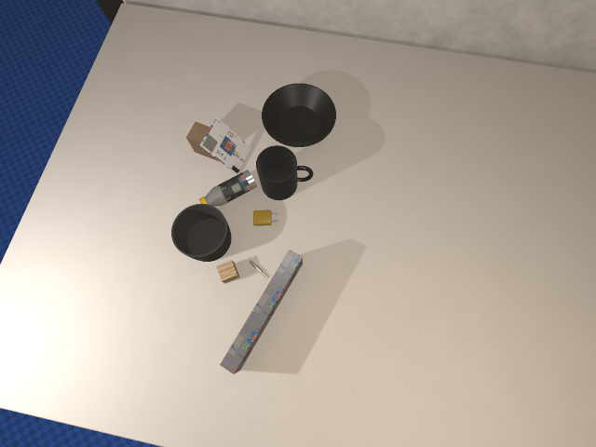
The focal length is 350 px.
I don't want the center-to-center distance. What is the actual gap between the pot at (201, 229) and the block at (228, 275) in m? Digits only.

0.019

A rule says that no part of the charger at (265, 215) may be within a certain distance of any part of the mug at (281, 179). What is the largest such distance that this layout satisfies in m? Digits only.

0.031

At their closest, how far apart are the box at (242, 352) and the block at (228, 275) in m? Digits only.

0.075

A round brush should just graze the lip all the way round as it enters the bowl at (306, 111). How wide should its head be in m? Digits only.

0.179

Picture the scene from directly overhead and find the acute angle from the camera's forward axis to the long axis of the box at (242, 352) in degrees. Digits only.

32

